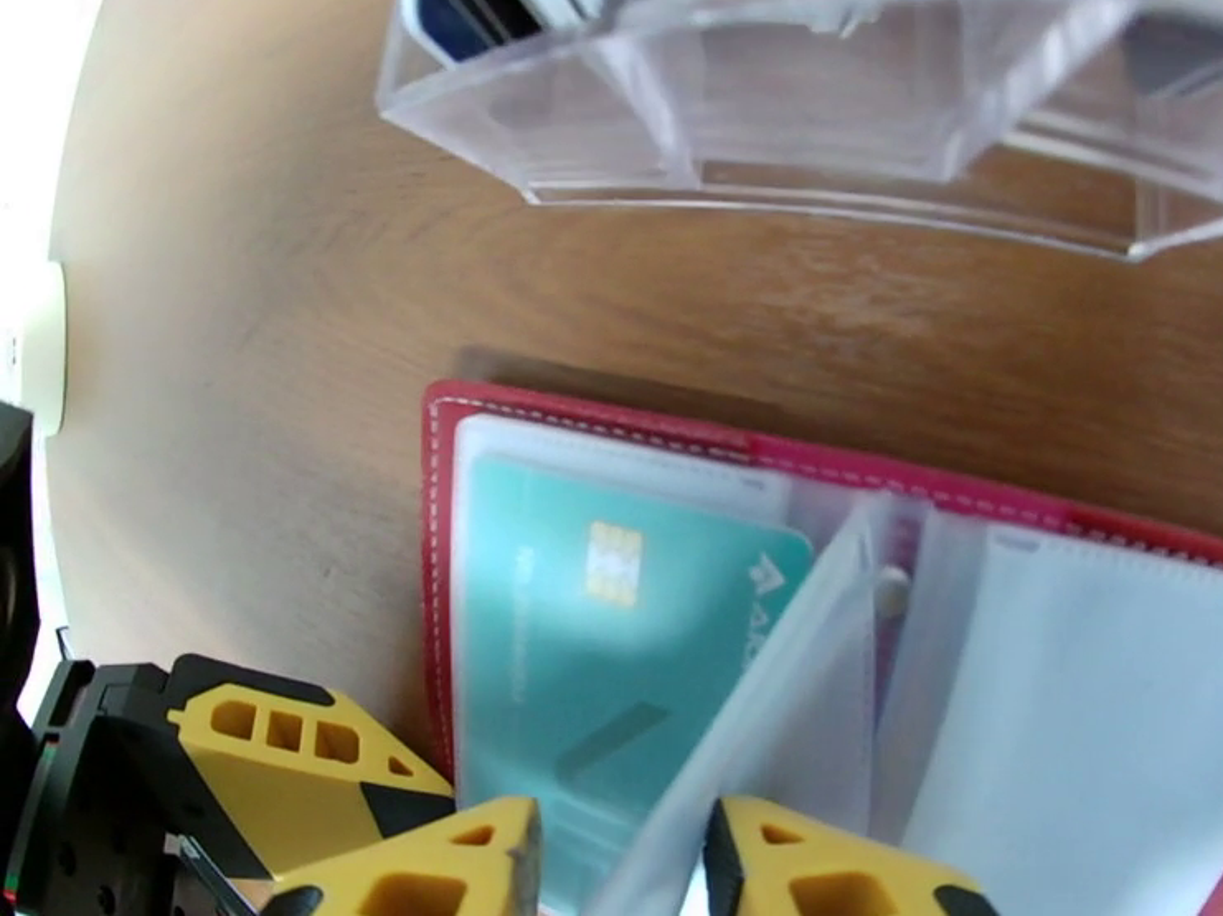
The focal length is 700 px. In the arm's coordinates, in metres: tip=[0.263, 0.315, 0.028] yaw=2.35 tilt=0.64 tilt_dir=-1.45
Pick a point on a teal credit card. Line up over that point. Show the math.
Teal credit card: at (616, 611)
Going straight down, the gripper lands at: (669, 802)
Gap right in the image ≈ -0.012 m
Gap up in the image ≈ 0.026 m
Image right, in the arm's axes = (cos(yaw), sin(yaw)) = (cos(2.35), sin(2.35)) = (-0.703, 0.711)
Image up, in the arm's axes = (-sin(yaw), cos(yaw)) = (-0.711, -0.703)
Move = gap right · image right + gap up · image up = -0.012 · (-0.703, 0.711) + 0.026 · (-0.711, -0.703) = (-0.010, -0.027) m
Target = tip + move = (0.263, 0.315) + (-0.010, -0.027) = (0.253, 0.288) m
Distance to move = √((-0.010)² + (-0.027)²) = 0.029 m
Lined up already (within 0.02 m)? 0.029 ≥ 0.02, so no
